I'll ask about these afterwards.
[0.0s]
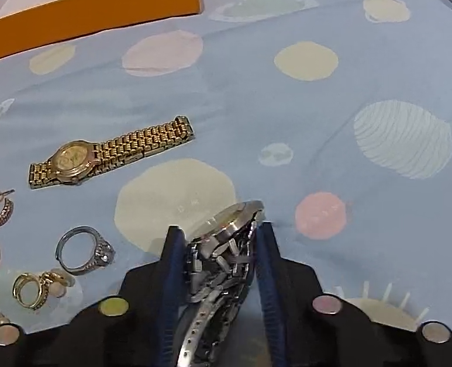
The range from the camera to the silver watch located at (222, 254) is 4.6in.
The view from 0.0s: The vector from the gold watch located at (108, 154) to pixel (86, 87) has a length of 2.3in.
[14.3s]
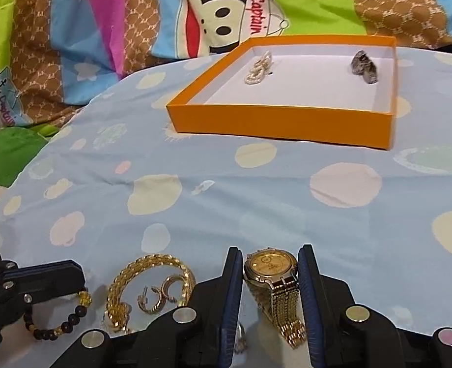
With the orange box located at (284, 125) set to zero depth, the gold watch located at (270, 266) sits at -4.7in.
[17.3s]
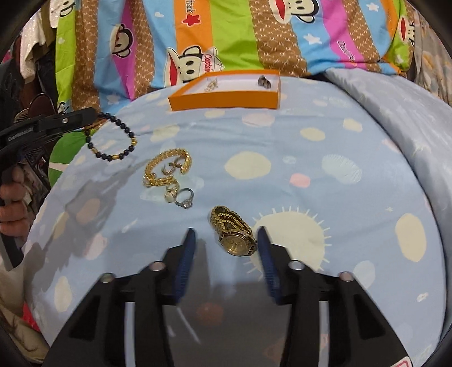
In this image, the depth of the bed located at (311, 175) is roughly 6.3in.
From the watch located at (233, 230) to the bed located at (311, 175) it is 3.8in.
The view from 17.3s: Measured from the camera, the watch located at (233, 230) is 5.0in away.
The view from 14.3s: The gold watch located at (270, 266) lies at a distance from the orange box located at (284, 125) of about 5.8in.
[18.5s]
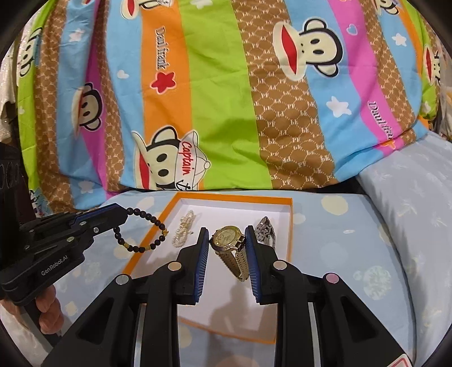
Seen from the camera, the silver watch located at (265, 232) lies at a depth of 9.4in.
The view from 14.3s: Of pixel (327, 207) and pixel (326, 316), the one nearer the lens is pixel (326, 316).
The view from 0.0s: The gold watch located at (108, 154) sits 6.2in from the camera.
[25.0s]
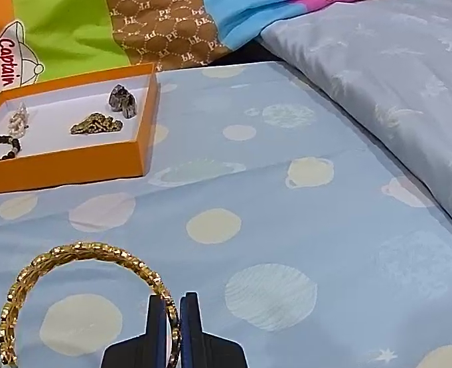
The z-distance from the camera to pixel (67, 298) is 8.7in.
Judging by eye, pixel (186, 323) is 4.2in from the camera.
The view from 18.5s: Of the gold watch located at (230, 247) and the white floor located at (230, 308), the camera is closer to the gold watch.
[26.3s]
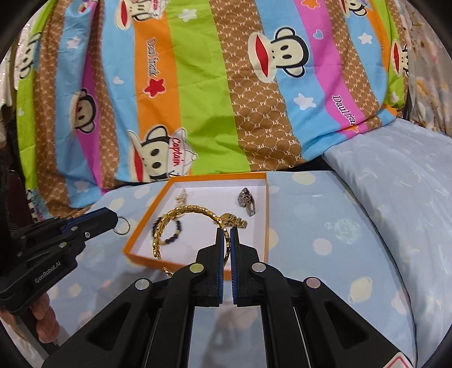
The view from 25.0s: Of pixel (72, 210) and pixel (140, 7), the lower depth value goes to pixel (72, 210).
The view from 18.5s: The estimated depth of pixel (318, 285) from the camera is 2.6in.
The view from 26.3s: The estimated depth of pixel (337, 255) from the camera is 7.6in.
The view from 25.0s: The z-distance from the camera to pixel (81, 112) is 17.4in.
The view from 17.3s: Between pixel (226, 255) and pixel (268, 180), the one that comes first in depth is pixel (226, 255).
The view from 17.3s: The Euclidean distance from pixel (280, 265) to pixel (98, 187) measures 10.1in.
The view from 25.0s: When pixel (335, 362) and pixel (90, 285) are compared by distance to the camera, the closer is pixel (335, 362).
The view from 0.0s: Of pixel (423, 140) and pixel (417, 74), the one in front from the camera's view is pixel (423, 140).
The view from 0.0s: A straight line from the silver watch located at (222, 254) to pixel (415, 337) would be 2.6in long.
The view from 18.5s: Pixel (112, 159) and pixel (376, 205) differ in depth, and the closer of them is pixel (376, 205).
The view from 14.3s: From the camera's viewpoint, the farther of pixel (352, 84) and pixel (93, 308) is pixel (352, 84).
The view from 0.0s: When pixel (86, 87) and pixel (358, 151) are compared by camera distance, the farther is pixel (86, 87).
